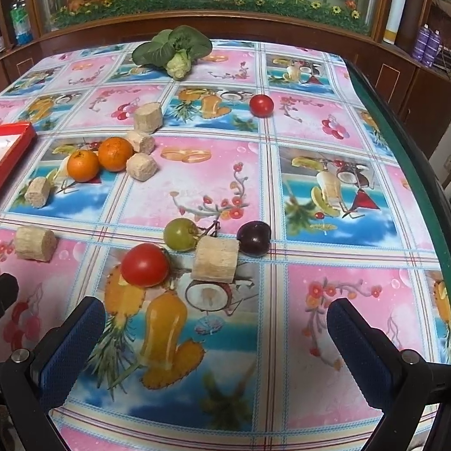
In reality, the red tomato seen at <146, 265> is 3cm wide.
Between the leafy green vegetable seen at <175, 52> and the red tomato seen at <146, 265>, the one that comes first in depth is the red tomato.
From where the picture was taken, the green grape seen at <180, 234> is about 19cm away.
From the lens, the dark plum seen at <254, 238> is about 19cm away.
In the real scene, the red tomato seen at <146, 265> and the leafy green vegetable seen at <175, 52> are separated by 37cm, point to point.
